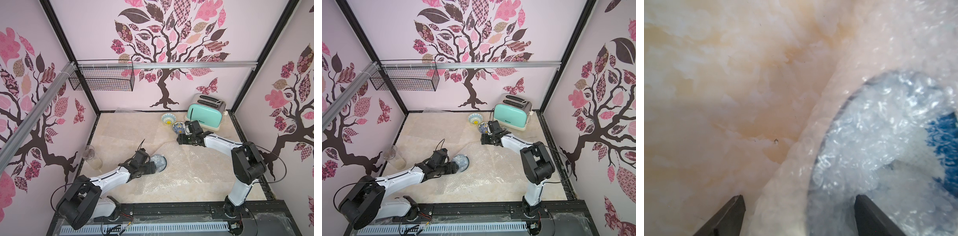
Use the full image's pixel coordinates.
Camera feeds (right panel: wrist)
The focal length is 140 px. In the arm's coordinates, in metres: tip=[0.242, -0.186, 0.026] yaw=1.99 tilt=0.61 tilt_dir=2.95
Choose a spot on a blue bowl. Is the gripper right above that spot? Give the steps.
Blue bowl: pixel (950, 145)
Going straight down, the gripper lands at: (789, 196)
Error right in the picture ≈ 0.091 m
Error up in the picture ≈ 0.037 m
Picture right, in the arm's axes = (cos(yaw), sin(yaw)) = (cos(1.99), sin(1.99)) = (-0.407, 0.913)
Picture up, in the arm's axes = (-sin(yaw), cos(yaw)) = (-0.913, -0.407)
Move = error right * picture right + error up * picture up = 0.091 * (-0.407, 0.913) + 0.037 * (-0.913, -0.407) = (-0.071, 0.068) m
Goal = tip + move = (0.242, -0.186) + (-0.071, 0.068) = (0.171, -0.118) m
Distance to move = sqrt((-0.071)^2 + 0.068^2) = 0.098 m
Lined up (within 0.02 m)? 0.098 >= 0.02, so no
